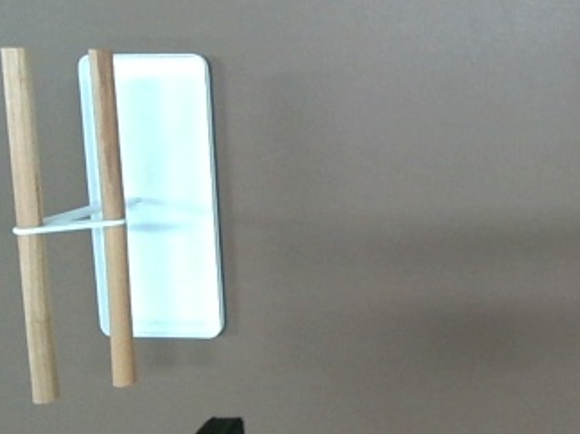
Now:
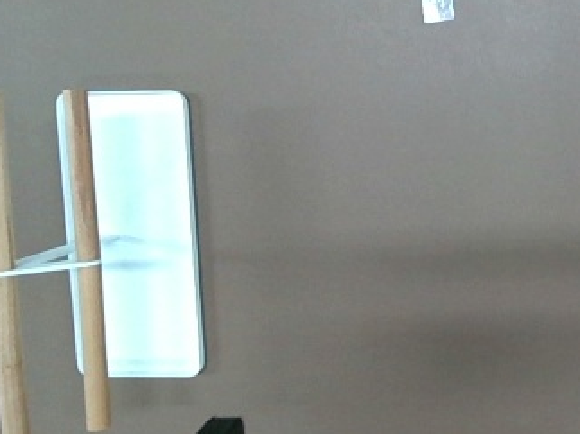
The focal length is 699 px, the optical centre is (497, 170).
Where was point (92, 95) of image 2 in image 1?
[116, 56]
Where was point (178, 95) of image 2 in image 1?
[199, 58]
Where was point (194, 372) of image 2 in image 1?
[215, 333]
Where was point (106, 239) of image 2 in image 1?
[129, 200]
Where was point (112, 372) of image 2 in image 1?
[136, 331]
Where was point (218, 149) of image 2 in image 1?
[239, 113]
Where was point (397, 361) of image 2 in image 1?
[415, 324]
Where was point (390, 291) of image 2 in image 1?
[409, 255]
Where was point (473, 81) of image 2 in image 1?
[493, 47]
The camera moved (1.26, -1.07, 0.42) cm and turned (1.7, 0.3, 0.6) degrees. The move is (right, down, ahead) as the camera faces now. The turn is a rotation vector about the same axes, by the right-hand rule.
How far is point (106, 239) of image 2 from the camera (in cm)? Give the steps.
In image 1: (129, 200)
Lens distortion: small
Corrected for the turn = (129, 200) rotated by (-1.7, -0.3, -0.6) degrees = (124, 225)
Disparity in x = 124 − 106 = 18 px
Pixels from centre = 124 − 497 = -373 px
Depth = (focal length × move right − pixels from centre × move ahead) ÷ disparity = (699 × 1.26 − (-373) × 0.42) ÷ 18 = (880.74 − (-156.66)) ÷ 18 = 1037.4 ÷ 18 = 57.6 cm
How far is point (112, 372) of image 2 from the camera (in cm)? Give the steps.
In image 1: (136, 331)
Lens distortion: small
Corrected for the turn = (136, 331) rotated by (-1.7, -0.3, -0.6) degrees = (130, 357)
Disparity in x = 130 − 112 = 18 px
Pixels from centre = 130 − 497 = -367 px
Depth = (focal length × move right − pixels from centre × move ahead) ÷ disparity = (699 × 1.26 − (-367) × 0.42) ÷ 18 = (880.74 − (-154.14)) ÷ 18 = 1034.88 ÷ 18 = 57.5 cm
